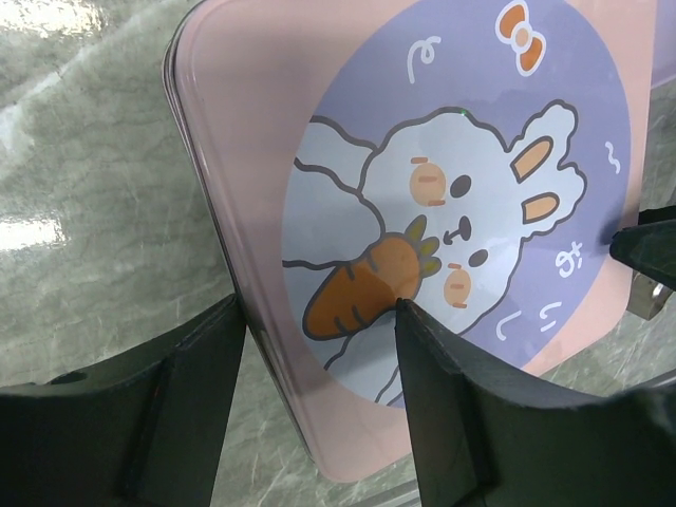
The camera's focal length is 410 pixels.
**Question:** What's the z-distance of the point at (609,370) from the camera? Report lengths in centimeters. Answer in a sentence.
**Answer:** Along the camera's viewing axis, the point at (609,370) is 38.4 centimeters out.

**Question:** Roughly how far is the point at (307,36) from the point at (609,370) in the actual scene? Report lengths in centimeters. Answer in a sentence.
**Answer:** The point at (609,370) lies at a distance from the point at (307,36) of about 41.6 centimeters.

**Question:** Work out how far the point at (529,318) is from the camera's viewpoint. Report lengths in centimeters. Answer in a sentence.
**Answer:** Measured from the camera, the point at (529,318) is 18.6 centimeters away.

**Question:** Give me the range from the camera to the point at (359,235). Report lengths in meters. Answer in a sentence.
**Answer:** The distance between the lens and the point at (359,235) is 0.134 meters.

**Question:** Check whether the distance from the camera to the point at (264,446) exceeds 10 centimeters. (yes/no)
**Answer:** Yes

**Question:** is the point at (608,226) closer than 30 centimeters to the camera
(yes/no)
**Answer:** Yes

